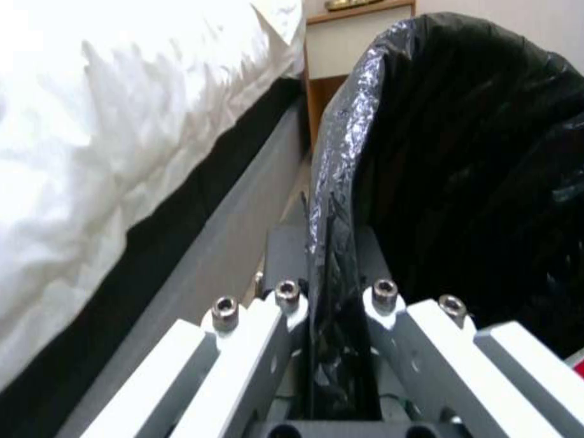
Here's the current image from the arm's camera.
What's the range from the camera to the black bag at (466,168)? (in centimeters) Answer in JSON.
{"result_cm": 18.3}
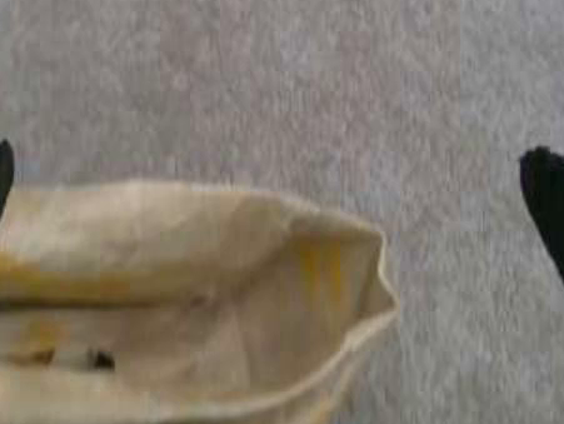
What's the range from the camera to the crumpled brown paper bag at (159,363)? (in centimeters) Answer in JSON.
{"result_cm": 21.8}
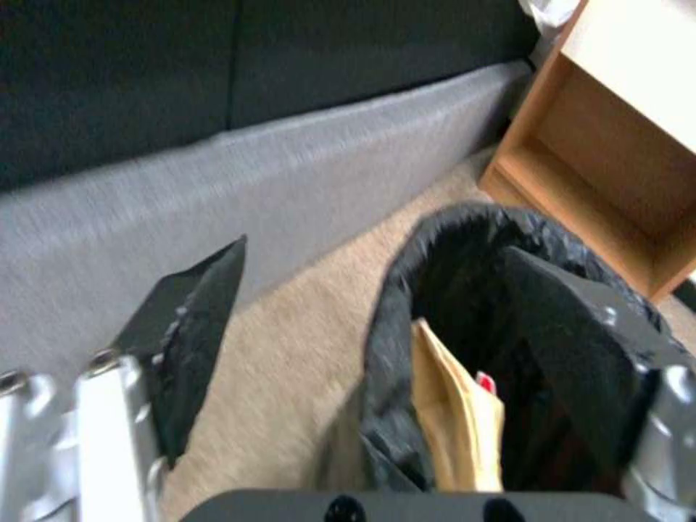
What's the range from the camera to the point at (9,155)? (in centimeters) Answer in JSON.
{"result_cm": 20.2}
